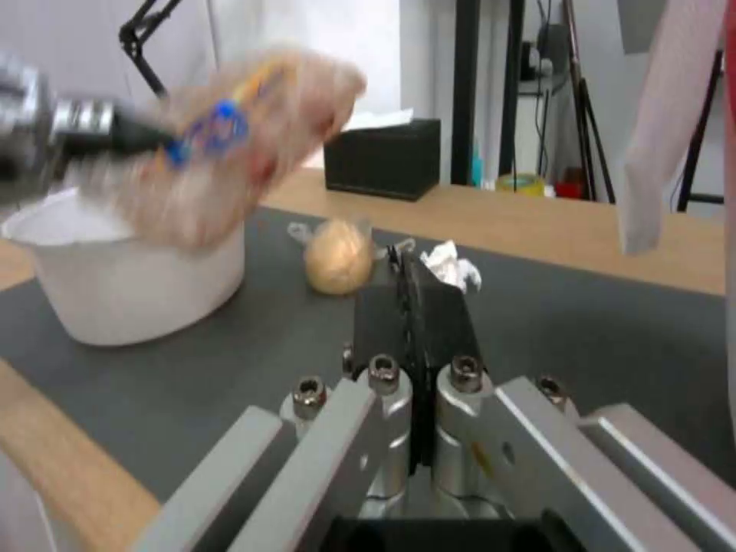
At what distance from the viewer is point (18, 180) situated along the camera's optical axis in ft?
0.70

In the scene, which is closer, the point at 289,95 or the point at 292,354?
the point at 289,95

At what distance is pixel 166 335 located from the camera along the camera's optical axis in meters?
0.39

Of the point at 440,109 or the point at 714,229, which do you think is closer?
the point at 714,229

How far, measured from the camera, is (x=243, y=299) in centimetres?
43.4

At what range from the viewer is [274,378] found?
0.33 meters

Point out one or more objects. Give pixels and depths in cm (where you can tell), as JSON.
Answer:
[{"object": "crumpled tissue", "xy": [452, 264], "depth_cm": 39.0}, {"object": "clear clamshell tray", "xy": [229, 137]}, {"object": "white bowl", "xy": [130, 284], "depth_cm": 33.4}]

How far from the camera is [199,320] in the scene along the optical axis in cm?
40.6

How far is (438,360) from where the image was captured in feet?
0.31

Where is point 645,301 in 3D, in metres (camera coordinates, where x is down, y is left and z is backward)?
(0.021, -0.292, -0.392)

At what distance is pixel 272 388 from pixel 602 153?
2799 mm

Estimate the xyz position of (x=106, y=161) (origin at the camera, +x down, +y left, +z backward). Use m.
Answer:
(-0.054, 0.166, -0.232)

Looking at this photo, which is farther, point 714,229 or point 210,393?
point 714,229

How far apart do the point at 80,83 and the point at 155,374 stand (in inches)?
41.23

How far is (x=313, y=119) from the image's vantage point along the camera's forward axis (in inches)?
11.58

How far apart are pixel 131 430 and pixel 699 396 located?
451 mm

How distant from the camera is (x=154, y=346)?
37.7 centimetres

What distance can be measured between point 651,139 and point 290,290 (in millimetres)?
362
